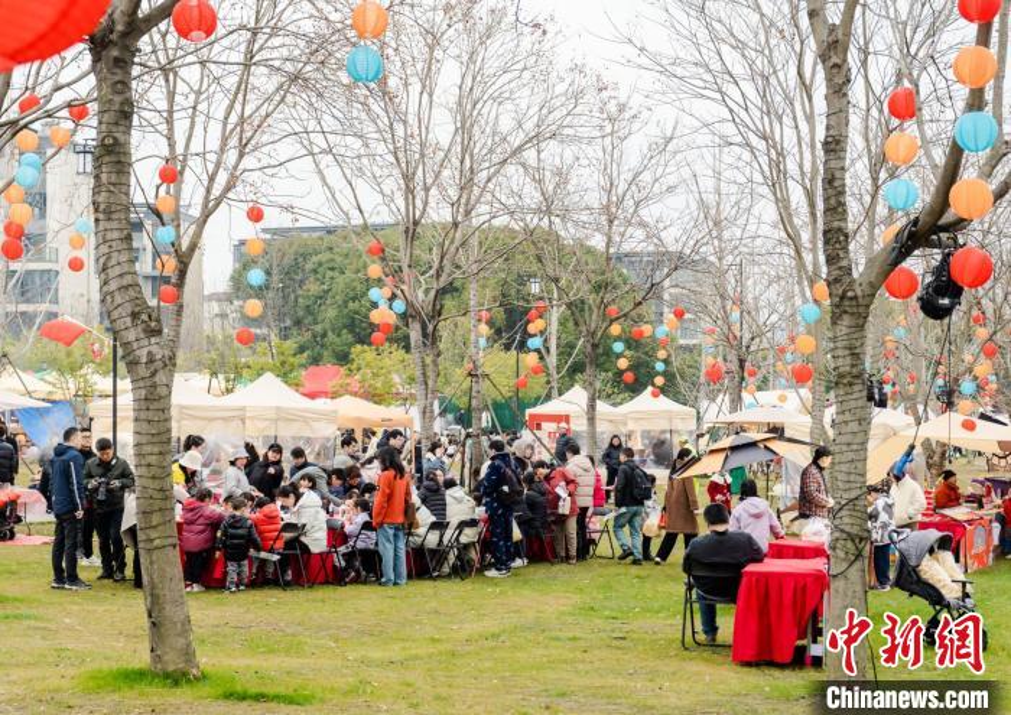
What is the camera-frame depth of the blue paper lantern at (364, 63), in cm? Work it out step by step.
Edge pixels: (364, 44), (364, 83)
Physical size across the view ≈ 32.2 cm
Size in pixels = 83 - 44 = 39 px
Focal length ≈ 1320 px
Depth = focal length * physical size / size in pixels = 1320 * 32.2 / 39 = 1089.8 cm
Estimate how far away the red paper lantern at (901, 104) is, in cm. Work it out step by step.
Edge pixels: (902, 86), (902, 122)
Physical size across the view ≈ 31.2 cm
Size in pixels = 122 - 86 = 36 px
Depth = focal length * physical size / size in pixels = 1320 * 31.2 / 36 = 1144.0 cm
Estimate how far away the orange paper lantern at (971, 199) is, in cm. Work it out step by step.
Edge pixels: (948, 199), (994, 199)
Physical size across the view ≈ 27.1 cm
Size in pixels = 994 - 948 = 46 px
Depth = focal length * physical size / size in pixels = 1320 * 27.1 / 46 = 777.7 cm
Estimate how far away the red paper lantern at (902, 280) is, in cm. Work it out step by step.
Edge pixels: (884, 283), (920, 283)
Physical size across the view ≈ 30.4 cm
Size in pixels = 920 - 884 = 36 px
Depth = focal length * physical size / size in pixels = 1320 * 30.4 / 36 = 1114.7 cm
